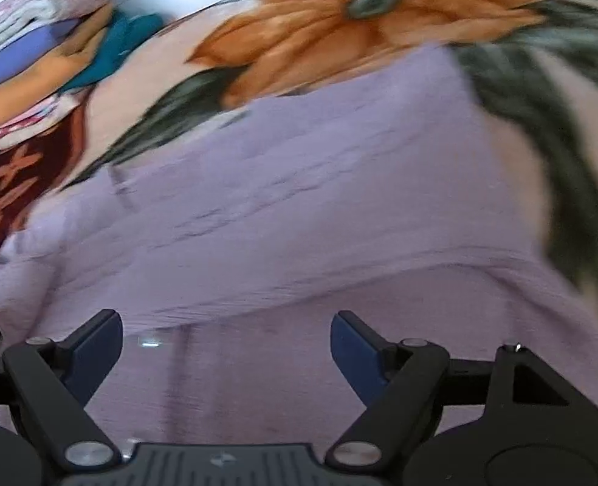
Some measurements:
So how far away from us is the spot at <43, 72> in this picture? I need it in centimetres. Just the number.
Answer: 57.4
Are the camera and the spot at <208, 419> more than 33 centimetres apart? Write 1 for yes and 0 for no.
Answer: 0
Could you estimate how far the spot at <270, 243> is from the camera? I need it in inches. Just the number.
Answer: 10.1
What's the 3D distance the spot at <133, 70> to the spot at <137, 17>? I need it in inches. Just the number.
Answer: 7.5
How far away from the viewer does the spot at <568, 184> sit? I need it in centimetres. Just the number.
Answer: 20.8
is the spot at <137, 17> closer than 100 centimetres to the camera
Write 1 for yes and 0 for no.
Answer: 1
